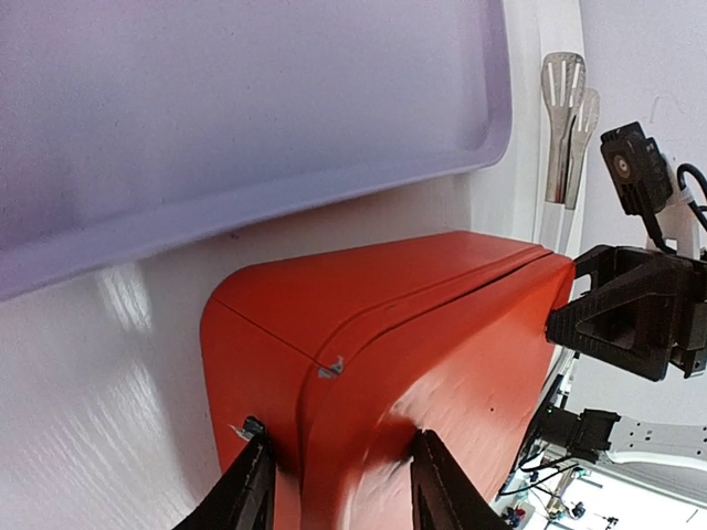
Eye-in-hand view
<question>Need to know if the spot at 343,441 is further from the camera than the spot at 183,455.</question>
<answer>nope</answer>
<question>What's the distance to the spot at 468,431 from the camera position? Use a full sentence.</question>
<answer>The spot at 468,431 lies at roughly 123 millimeters from the camera.</answer>
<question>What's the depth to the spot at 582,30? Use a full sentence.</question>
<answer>The spot at 582,30 appears at a camera distance of 434 millimeters.</answer>
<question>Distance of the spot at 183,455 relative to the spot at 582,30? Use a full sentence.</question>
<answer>Going straight from the spot at 582,30 to the spot at 183,455 covers 690 millimeters.</answer>
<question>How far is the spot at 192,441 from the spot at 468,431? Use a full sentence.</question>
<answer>From the spot at 192,441 to the spot at 468,431 it is 101 millimeters.</answer>
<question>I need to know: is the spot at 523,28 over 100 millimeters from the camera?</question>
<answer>yep</answer>
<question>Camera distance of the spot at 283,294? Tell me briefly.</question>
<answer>The depth at the spot at 283,294 is 107 millimeters.</answer>
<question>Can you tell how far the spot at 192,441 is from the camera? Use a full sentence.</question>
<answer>The spot at 192,441 has a depth from the camera of 119 millimeters.</answer>
